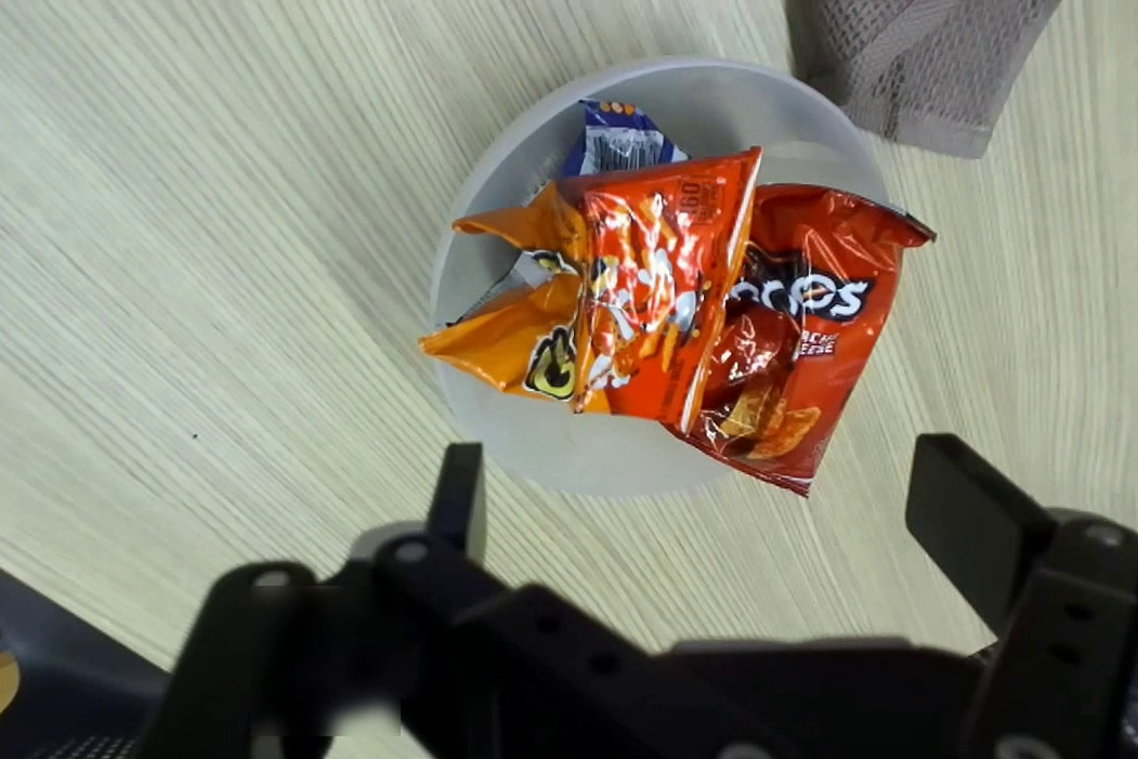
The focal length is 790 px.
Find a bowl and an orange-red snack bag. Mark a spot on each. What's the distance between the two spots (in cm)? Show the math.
Bowl: at (728, 106), depth ≈ 31.7 cm
Orange-red snack bag: at (809, 299), depth ≈ 32.0 cm
Offset in the image plane ≈ 8.4 cm
Depth offset = 32.0 - 31.7 = 0.3 cm
Distance = sqrt(offset in the image plane^2 + depth offset^2) = sqrt(8.4^2 + 0.3^2) = 8.4 cm
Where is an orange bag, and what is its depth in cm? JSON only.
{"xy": [645, 228], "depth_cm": 26.8}
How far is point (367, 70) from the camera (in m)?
0.336
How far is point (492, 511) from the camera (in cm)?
48.6
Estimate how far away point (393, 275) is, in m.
0.388
